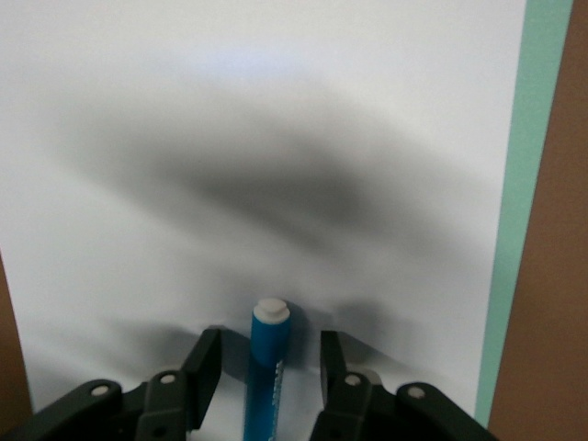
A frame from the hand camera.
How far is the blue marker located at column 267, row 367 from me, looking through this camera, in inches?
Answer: 5.9 in
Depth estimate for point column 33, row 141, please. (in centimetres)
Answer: 13.9 cm
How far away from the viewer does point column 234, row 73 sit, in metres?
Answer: 0.132 m
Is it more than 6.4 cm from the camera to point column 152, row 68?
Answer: yes
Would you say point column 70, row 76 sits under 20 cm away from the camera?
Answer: yes
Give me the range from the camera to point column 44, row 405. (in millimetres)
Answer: 171 mm
